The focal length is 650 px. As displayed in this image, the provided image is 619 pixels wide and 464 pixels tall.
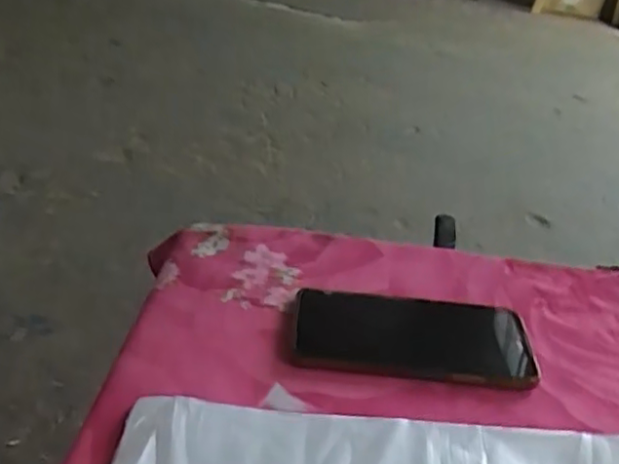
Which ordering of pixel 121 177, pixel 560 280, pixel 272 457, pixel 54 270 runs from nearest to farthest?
1. pixel 272 457
2. pixel 560 280
3. pixel 54 270
4. pixel 121 177

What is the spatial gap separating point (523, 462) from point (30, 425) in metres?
0.915

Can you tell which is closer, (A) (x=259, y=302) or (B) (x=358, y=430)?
(B) (x=358, y=430)

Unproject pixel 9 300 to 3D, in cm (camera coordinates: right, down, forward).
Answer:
(-61.3, 14.0, 132.3)

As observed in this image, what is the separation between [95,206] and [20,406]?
0.618 m

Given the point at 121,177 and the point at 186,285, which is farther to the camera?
the point at 121,177

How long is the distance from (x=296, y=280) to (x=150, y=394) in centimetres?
15.3

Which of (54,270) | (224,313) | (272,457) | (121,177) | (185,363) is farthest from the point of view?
(121,177)

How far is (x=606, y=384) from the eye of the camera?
0.425 metres

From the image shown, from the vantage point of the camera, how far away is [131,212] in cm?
157.9

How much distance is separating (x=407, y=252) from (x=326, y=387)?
172mm

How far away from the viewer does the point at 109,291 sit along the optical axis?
1.373m

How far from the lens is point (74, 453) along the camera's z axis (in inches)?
14.15

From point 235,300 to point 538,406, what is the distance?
0.220 m

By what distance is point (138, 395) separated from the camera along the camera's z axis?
389 mm

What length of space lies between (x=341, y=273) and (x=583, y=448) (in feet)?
0.688

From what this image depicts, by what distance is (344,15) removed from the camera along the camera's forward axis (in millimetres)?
1766

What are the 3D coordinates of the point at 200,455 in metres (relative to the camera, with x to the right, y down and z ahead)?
(-0.060, 0.122, 0.353)

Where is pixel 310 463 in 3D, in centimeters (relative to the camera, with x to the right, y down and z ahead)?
(0.1, 12.8, 35.7)

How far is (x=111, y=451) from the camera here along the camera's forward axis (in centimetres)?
36.3

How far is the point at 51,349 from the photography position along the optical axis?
1217mm

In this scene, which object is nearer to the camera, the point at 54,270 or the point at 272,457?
the point at 272,457

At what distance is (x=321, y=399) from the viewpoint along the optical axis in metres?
0.404
